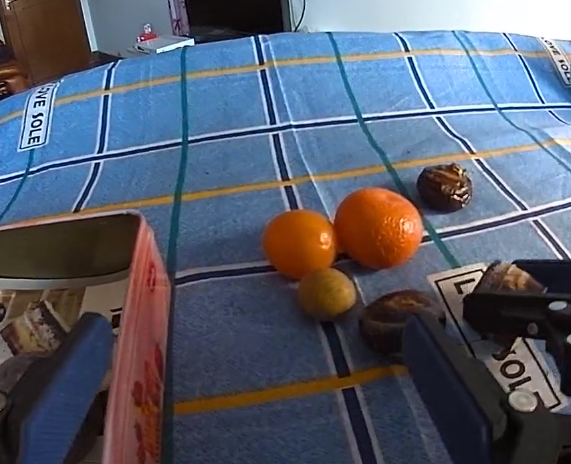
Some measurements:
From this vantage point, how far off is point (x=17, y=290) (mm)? 209 millimeters.
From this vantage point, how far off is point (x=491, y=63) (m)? 0.392 meters.
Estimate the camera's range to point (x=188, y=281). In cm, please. 21.8 centimeters.
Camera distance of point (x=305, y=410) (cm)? 15.6 centimeters.
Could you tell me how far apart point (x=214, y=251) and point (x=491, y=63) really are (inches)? 14.8 inches.
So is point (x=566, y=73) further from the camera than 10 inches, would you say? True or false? True.
